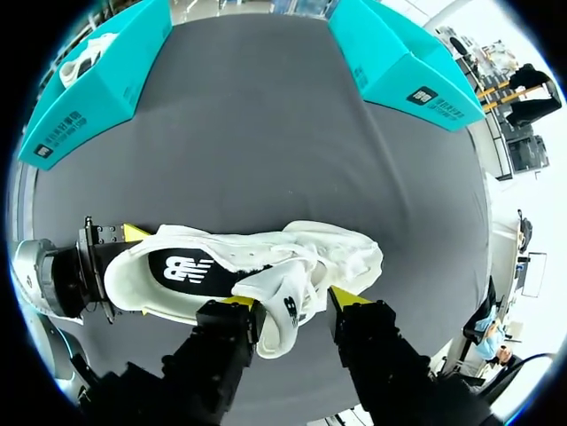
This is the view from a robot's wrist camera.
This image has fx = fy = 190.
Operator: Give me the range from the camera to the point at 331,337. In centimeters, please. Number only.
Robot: 24
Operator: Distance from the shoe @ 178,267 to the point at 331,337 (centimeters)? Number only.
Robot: 23
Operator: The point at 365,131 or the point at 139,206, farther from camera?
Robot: point at 365,131
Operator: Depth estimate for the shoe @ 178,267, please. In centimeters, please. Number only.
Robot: 16
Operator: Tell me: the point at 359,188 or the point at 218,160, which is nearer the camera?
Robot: point at 218,160
